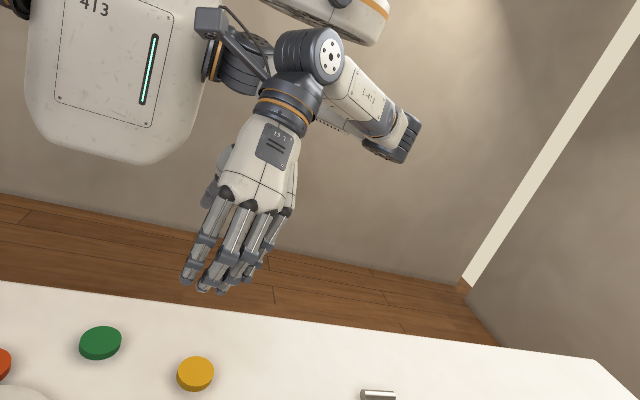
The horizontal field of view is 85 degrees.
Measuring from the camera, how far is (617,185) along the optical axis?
186.2cm

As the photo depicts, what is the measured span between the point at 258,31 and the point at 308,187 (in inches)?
34.43

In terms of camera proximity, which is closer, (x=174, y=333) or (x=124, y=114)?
(x=174, y=333)

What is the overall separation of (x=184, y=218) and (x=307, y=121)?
183.1 cm

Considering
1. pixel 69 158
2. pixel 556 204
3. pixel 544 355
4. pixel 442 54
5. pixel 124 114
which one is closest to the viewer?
pixel 124 114

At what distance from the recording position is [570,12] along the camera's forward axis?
1.994 metres

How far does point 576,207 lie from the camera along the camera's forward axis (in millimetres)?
2027

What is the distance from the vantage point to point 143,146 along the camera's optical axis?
0.577 metres

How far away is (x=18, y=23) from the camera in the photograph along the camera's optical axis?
57.94 inches

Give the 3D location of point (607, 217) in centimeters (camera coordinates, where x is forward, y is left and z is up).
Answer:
(186.8, -152.4, -9.3)

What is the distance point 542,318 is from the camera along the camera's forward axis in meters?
2.047

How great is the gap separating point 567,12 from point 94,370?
2613 mm

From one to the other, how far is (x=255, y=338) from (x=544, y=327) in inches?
82.71

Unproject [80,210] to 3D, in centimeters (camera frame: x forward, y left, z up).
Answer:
(185.3, 125.9, -5.5)

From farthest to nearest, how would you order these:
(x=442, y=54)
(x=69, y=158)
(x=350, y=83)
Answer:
(x=442, y=54), (x=69, y=158), (x=350, y=83)

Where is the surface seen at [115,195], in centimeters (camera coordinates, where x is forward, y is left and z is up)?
(187.4, 108.8, 2.4)

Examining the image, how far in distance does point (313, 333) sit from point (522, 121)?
2221 millimetres

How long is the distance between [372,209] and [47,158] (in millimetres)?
1783

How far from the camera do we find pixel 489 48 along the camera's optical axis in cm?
198.0

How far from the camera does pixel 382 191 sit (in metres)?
2.238

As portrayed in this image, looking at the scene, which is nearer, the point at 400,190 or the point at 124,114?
the point at 124,114

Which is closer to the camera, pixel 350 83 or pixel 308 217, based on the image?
pixel 350 83

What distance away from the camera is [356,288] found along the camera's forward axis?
2195mm
